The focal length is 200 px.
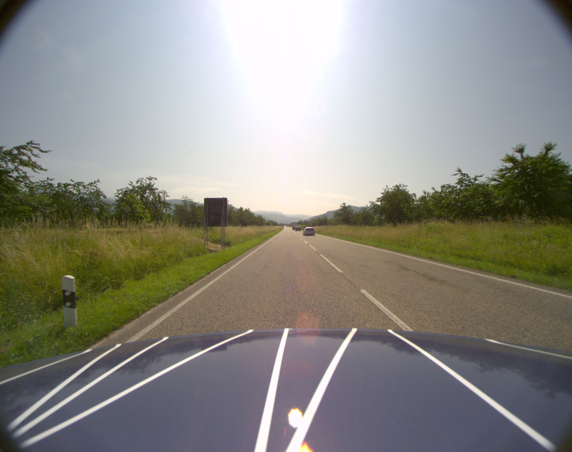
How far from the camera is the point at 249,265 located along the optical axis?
29.3 ft

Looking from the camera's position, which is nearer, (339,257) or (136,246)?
(136,246)

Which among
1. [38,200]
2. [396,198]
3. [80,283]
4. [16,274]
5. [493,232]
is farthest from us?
[396,198]

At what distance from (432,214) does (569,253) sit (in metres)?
23.3

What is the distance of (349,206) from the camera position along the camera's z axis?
60340mm

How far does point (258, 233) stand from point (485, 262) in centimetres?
2787

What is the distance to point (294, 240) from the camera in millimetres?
22984

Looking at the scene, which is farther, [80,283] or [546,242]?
[546,242]

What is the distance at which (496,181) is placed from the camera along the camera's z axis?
53.9ft

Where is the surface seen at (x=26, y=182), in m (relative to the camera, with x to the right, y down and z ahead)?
(-17.51, -3.07, 13.51)

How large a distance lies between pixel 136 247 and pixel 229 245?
8.99m

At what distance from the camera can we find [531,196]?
15122mm

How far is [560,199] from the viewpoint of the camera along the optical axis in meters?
14.2

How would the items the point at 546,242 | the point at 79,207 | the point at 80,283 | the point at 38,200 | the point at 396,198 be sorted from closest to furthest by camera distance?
1. the point at 80,283
2. the point at 546,242
3. the point at 38,200
4. the point at 79,207
5. the point at 396,198

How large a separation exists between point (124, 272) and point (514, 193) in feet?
83.0

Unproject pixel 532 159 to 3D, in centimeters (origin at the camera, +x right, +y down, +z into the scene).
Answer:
(1968, -552, 1611)

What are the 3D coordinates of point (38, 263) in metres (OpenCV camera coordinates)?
(-6.25, 0.89, 5.06)

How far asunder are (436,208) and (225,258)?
92.4 feet

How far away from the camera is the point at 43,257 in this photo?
5331 millimetres

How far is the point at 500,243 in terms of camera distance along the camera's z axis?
8991mm

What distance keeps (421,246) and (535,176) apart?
12.2m

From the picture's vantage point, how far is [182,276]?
7135 mm

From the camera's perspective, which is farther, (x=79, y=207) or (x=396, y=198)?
(x=396, y=198)
